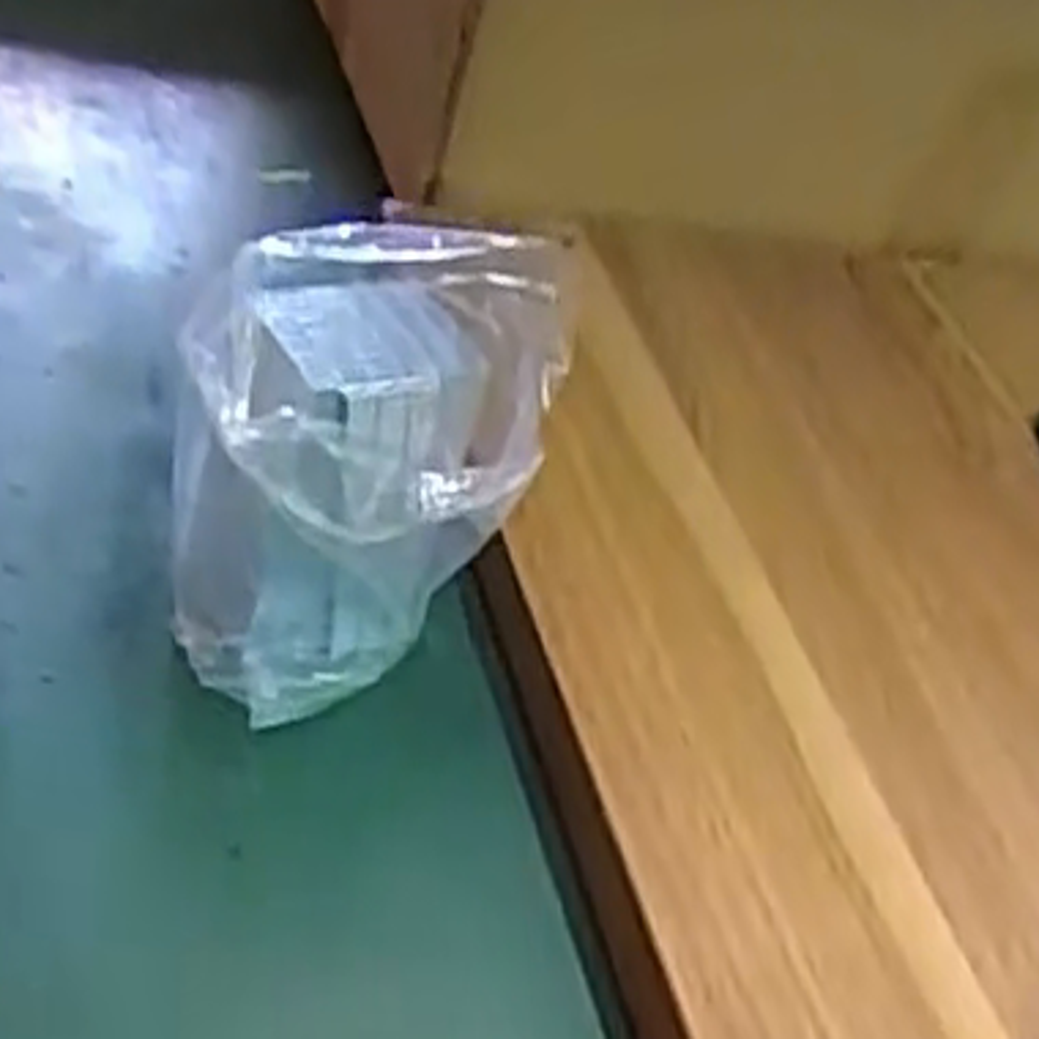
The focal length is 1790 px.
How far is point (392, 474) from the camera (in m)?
0.47
